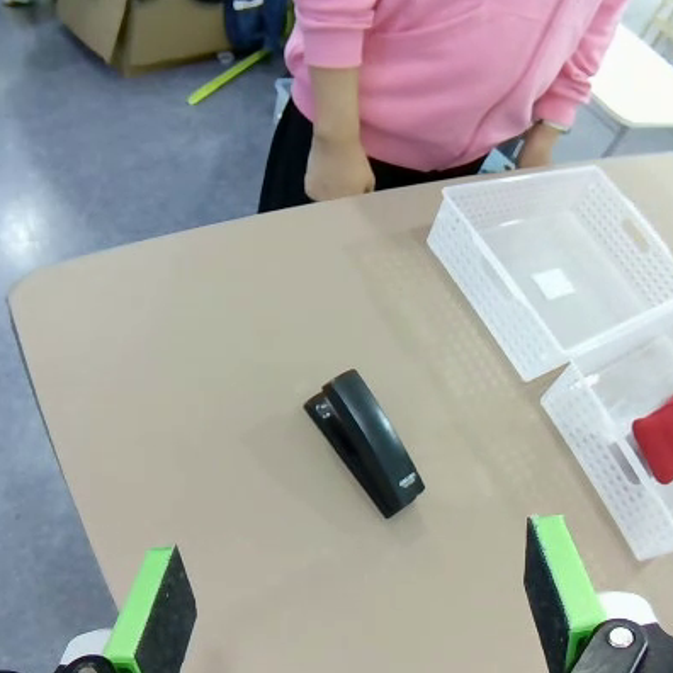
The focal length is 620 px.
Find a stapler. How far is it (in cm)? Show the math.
Position in the image: (366, 442)
Endpoints: (326, 385), (412, 501)
Size in pixels = √((412 − 326)² + (501 − 385)²) = 144 px
Actual size ≈ 11.2 cm
Distance = focal length × actual size ÷ size in pixels = 620 × 11.2 ÷ 144 = 48.2 cm
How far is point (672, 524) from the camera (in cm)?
46.7
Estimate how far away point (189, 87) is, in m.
2.126
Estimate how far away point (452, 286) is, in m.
0.640
